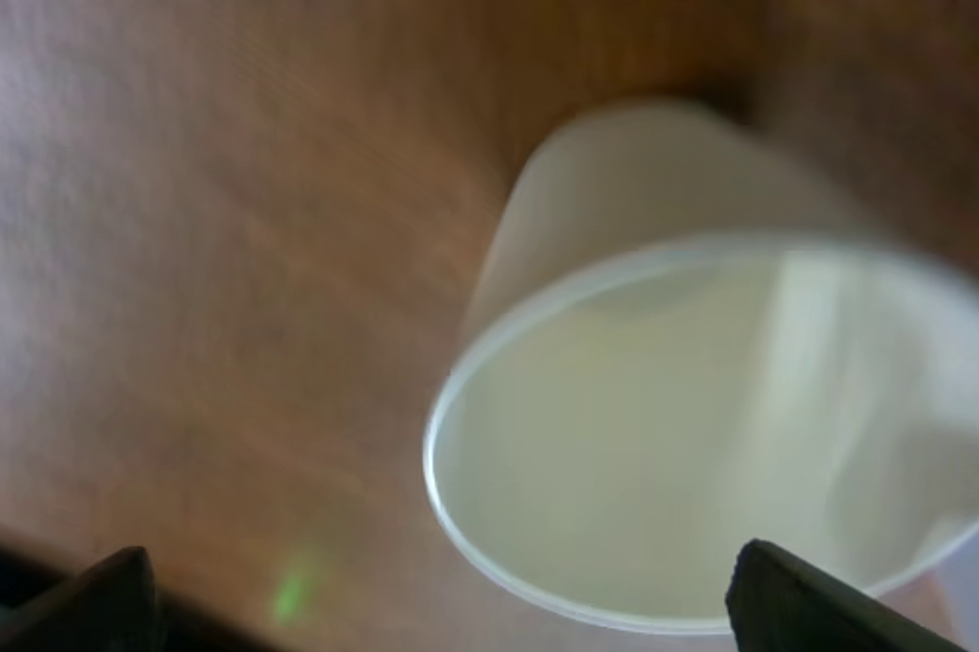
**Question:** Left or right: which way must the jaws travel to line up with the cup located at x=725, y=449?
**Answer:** Right, as far as I can tell.

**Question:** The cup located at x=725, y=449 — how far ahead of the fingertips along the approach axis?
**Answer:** About 34 millimeters, forward only.

